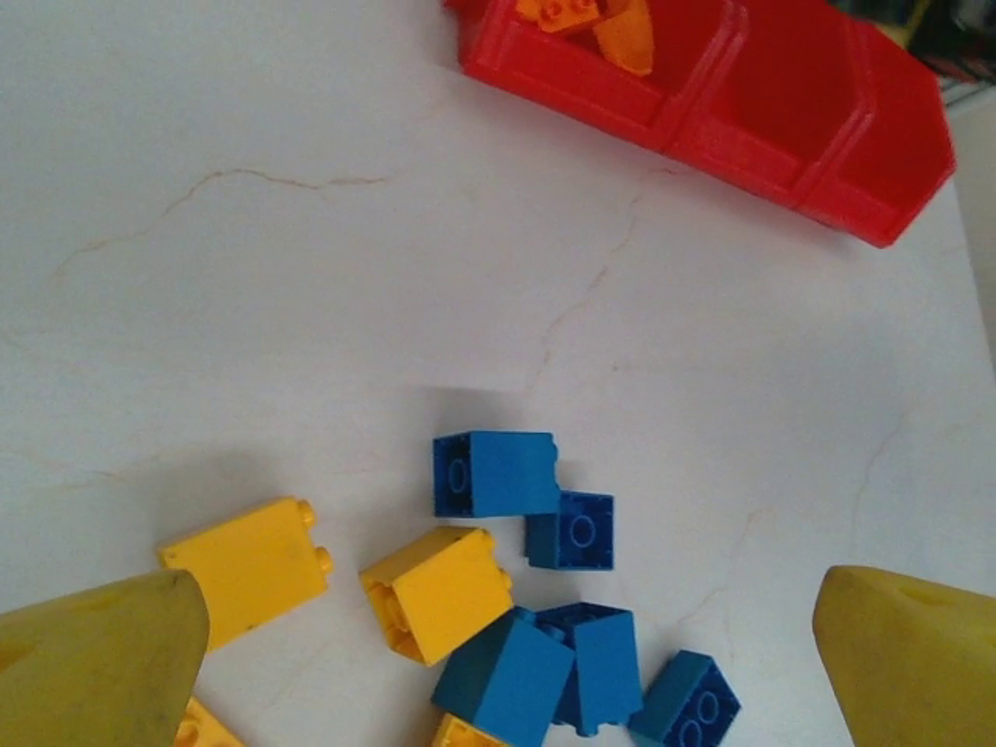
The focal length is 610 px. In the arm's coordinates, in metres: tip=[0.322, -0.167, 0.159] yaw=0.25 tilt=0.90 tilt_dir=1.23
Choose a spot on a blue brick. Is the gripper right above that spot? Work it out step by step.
Blue brick: at (489, 473)
Going straight down, the gripper lands at: (298, 570)
Gap right in the image ≈ 0.067 m
Gap up in the image ≈ 0.032 m
Image right, in the arm's axes = (cos(yaw), sin(yaw)) = (cos(0.25), sin(0.25)) = (0.969, 0.247)
Image up, in the arm's axes = (-sin(yaw), cos(yaw)) = (-0.247, 0.969)
Move = gap right · image right + gap up · image up = 0.067 · (0.969, 0.247) + 0.032 · (-0.247, 0.969) = (0.057, 0.048) m
New position = tip + move = (0.322, -0.167) + (0.057, 0.048) = (0.379, -0.119) m
Distance to move = √(0.057² + 0.048²) = 0.075 m
Lined up (within 0.02 m)? 0.075 ≥ 0.02, so no
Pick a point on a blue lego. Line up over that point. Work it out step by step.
Blue lego: at (690, 708)
Going straight down, the gripper lands at: (298, 570)
Gap right in the image ≈ 0.184 m
Gap up in the image ≈ -0.068 m
Image right, in the arm's axes = (cos(yaw), sin(yaw)) = (cos(0.25), sin(0.25)) = (0.969, 0.247)
Image up, in the arm's axes = (-sin(yaw), cos(yaw)) = (-0.247, 0.969)
Move = gap right · image right + gap up · image up = 0.184 · (0.969, 0.247) + (-0.068) · (-0.247, 0.969) = (0.195, -0.020) m
New position = tip + move = (0.322, -0.167) + (0.195, -0.020) = (0.517, -0.187) m
Distance to move = √(0.195² + (-0.020)²) = 0.196 m
Lined up before the move (within 0.02 m)? 0.196 ≥ 0.02, so no
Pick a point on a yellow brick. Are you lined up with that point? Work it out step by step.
Yellow brick: at (441, 590)
Going straight down, the gripper lands at: (298, 570)
Gap right in the image ≈ 0.048 m
Gap up in the image ≈ -0.008 m
Image right, in the arm's axes = (cos(yaw), sin(yaw)) = (cos(0.25), sin(0.25)) = (0.969, 0.247)
Image up, in the arm's axes = (-sin(yaw), cos(yaw)) = (-0.247, 0.969)
Move = gap right · image right + gap up · image up = 0.048 · (0.969, 0.247) + (-0.008) · (-0.247, 0.969) = (0.048, 0.004) m
New position = tip + move = (0.322, -0.167) + (0.048, 0.004) = (0.370, -0.163) m
Distance to move = √(0.048² + 0.004²) = 0.048 m
Lined up (within 0.02 m)? 0.048 ≥ 0.02, so no
